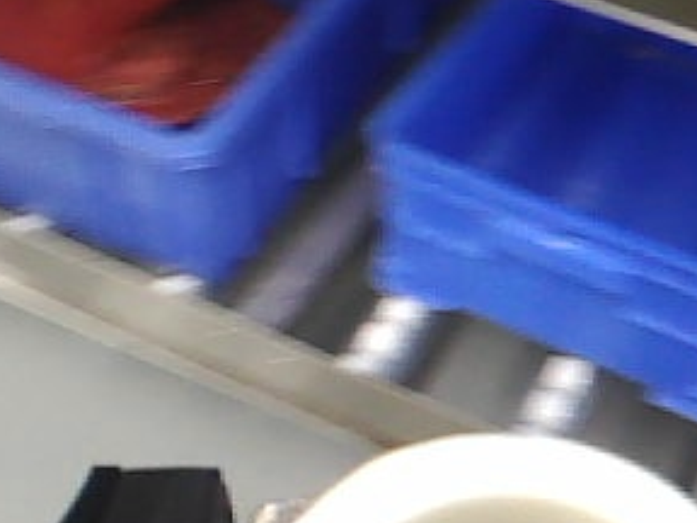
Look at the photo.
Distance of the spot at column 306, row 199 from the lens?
It's roughly 102.6 cm from the lens.
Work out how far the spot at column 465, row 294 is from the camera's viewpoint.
I'd estimate 93.6 cm.
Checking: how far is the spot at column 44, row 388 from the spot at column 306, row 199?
~28.5 cm
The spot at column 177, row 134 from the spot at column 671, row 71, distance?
Just about 44.2 cm.
